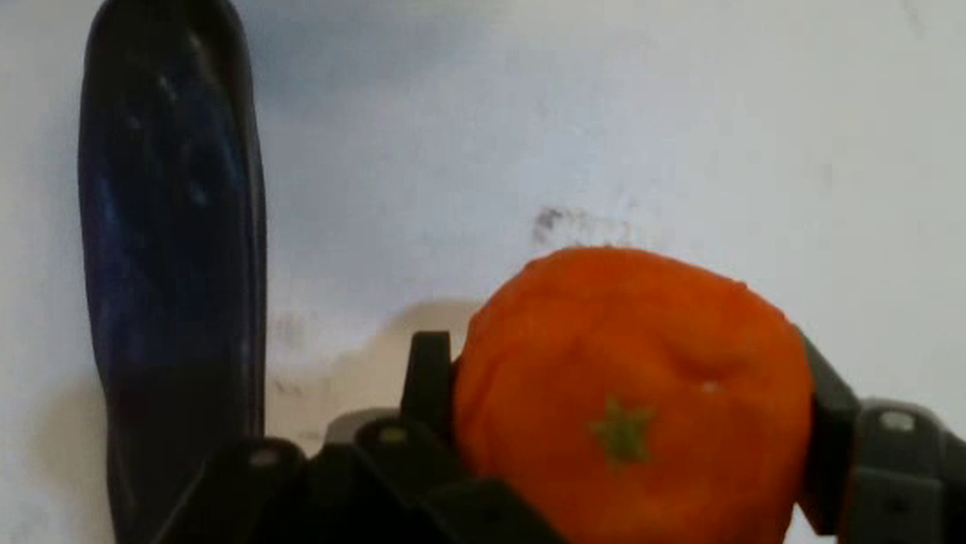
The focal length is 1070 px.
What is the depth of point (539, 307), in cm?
15.8
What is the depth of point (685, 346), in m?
0.15
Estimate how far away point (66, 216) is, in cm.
27.1
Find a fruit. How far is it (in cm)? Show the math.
Pixel: (637, 389)
Opposite edges: (455, 400), (810, 400)
Apparent size = 810 - 455 = 355 px
True size ~ 4.8 cm
Distance from the camera = focal length * true size / apparent size = 1070 * 4.8 / 355 = 14.5 cm
